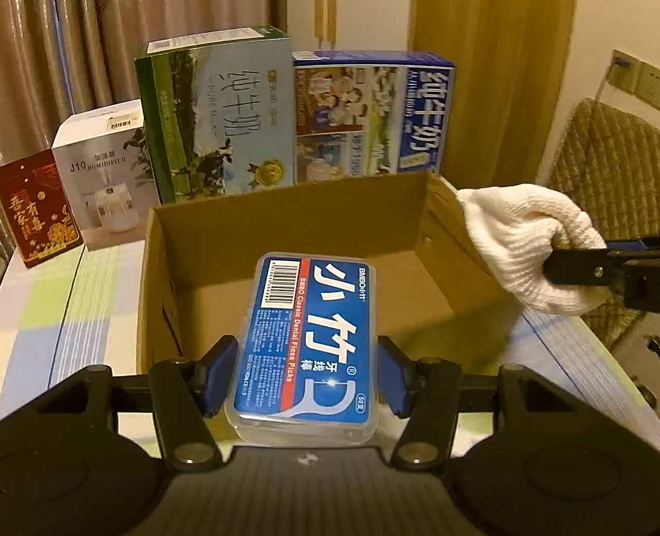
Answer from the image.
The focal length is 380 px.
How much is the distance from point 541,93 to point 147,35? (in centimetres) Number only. 123.0
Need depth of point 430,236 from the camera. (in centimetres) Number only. 47.3
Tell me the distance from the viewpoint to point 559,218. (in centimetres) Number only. 21.0
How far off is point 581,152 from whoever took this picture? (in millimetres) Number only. 728
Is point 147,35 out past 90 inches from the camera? nope
